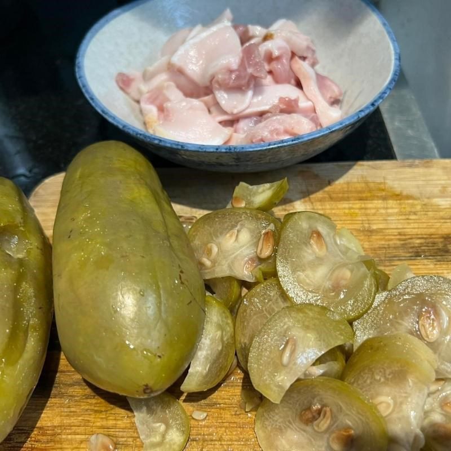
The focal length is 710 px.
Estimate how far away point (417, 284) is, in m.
0.357
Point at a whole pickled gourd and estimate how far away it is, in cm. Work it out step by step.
Position in the image: (123, 274)
Edge pixels: (103, 144), (144, 396)
Span in the image = √((144 - 103)² + (396 - 144)²) = 255 px
Real span ≈ 11.8 cm
Distance from the camera = focal length × real span / span in the image = 710 × 11.8 / 255 = 32.9 cm
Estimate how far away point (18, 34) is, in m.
0.635
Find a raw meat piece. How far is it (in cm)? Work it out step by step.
Position in the image: (279, 128)
Edge pixels: (243, 138), (312, 122)
Span in the image = √((312 - 243)² + (138 - 122)²) = 71 px
Real span ≈ 4.2 cm
Distance from the camera = focal length × real span / span in the image = 710 × 4.2 / 71 = 42.0 cm
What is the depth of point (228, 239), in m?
0.373
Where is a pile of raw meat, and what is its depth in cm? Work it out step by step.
Position in the image: (234, 85)
Edge pixels: (119, 85), (334, 84)
Span in the image = √((334 - 119)² + (85 - 84)²) = 215 px
Real span ≈ 13.6 cm
Distance from the camera = focal length × real span / span in the image = 710 × 13.6 / 215 = 44.9 cm
